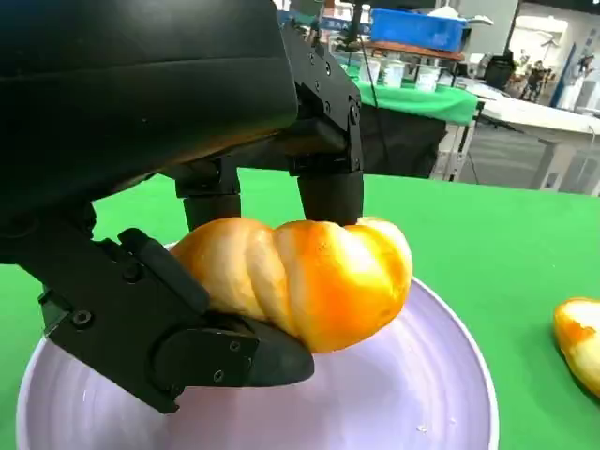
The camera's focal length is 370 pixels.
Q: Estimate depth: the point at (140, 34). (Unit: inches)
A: about 2.4 inches
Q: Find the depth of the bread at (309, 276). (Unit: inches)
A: about 4.4 inches
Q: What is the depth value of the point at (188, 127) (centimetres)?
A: about 6.7 centimetres
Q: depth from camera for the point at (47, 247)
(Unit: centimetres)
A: about 6.9 centimetres
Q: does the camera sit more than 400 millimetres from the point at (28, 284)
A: no
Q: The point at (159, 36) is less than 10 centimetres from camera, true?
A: yes
